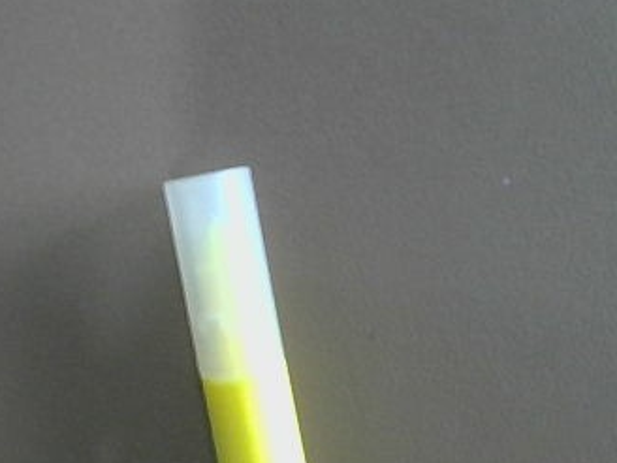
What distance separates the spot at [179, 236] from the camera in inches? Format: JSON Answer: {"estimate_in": 6.1}
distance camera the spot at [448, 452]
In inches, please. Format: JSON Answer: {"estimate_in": 6.6}
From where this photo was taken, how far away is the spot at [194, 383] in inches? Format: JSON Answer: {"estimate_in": 6.4}
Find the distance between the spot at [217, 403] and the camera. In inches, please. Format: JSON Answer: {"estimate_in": 6.0}
